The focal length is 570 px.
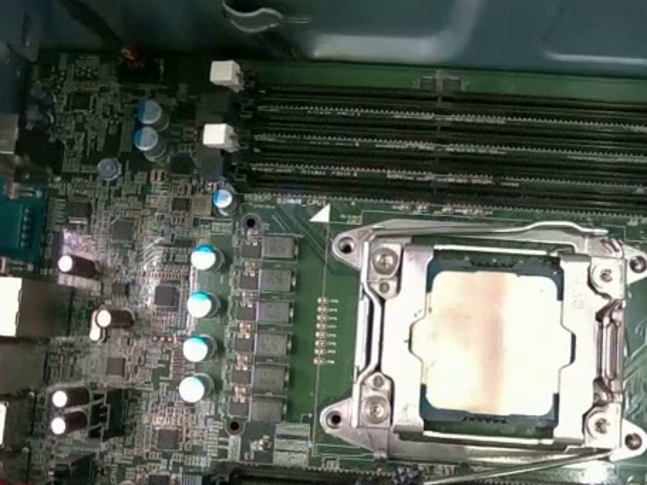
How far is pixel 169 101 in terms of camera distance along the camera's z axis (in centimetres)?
20.0

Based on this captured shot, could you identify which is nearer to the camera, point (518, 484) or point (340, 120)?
point (518, 484)

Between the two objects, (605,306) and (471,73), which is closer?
(605,306)

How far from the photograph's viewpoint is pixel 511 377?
168mm

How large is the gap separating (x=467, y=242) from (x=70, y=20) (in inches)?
5.58

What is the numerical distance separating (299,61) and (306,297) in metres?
0.08

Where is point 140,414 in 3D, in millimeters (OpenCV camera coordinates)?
(-60, 57, 183)

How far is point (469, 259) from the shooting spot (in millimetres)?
179

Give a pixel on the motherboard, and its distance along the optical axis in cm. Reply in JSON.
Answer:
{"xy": [108, 251], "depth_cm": 19.3}

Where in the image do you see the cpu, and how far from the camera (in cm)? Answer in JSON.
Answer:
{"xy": [489, 349], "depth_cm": 17.0}

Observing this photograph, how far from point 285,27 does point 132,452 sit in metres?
0.15

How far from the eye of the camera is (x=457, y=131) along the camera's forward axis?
0.19m

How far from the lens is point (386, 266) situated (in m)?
0.18

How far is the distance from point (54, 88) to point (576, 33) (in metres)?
0.17

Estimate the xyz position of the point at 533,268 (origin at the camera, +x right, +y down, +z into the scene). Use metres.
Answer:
(0.068, 0.008, 0.178)

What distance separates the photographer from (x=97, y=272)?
0.19 meters

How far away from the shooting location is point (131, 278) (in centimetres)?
19.1

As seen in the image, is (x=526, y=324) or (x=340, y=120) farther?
(x=340, y=120)

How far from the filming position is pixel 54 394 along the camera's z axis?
0.17 metres
